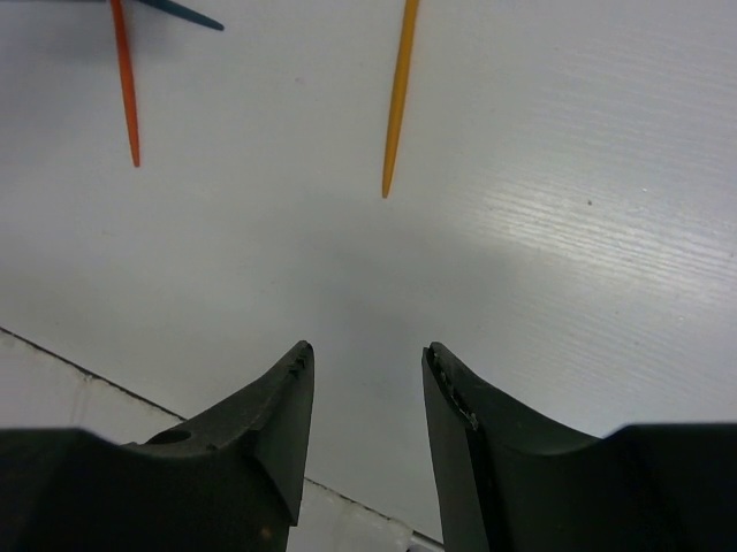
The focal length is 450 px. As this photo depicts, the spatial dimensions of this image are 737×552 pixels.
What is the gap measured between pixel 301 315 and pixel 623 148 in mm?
222

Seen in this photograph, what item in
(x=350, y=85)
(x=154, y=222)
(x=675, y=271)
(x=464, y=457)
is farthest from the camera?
(x=154, y=222)

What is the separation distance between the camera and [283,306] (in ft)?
1.029

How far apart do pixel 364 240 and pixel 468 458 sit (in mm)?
224

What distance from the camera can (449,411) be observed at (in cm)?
9.5

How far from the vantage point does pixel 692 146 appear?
24.3cm

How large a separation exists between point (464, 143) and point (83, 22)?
307 mm

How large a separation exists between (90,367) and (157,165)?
174 mm

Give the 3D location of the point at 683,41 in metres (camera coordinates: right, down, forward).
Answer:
(0.166, -0.128, 0.241)

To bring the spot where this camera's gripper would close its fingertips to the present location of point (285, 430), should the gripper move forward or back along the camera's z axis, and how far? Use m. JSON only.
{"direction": "back", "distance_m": 0.055}

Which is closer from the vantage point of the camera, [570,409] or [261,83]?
[570,409]

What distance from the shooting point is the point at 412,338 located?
291 mm

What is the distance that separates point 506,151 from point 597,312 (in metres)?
0.108

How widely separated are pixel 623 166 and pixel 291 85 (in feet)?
0.694

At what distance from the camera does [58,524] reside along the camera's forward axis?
0.033 meters

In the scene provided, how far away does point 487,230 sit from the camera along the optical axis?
0.898 ft

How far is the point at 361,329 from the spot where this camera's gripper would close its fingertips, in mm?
152

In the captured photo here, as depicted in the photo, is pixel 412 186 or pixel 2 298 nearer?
pixel 412 186

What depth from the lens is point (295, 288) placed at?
31.0cm

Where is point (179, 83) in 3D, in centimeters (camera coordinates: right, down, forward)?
(-14.1, -14.1, 32.4)

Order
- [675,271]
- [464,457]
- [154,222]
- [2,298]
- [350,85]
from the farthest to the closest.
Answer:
[2,298]
[154,222]
[350,85]
[675,271]
[464,457]

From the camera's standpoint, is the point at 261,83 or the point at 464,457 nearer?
the point at 464,457

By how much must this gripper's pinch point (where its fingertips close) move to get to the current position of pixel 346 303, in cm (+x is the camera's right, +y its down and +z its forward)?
(-1.7, -0.7, 15.3)

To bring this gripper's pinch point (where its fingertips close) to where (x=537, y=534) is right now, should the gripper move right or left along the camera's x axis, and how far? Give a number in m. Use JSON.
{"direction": "right", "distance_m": 0.022}

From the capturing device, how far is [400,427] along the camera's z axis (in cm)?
29.7

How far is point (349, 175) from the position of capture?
0.967 ft

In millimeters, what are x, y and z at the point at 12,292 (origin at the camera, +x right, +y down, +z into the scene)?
(-308, 12, 381)
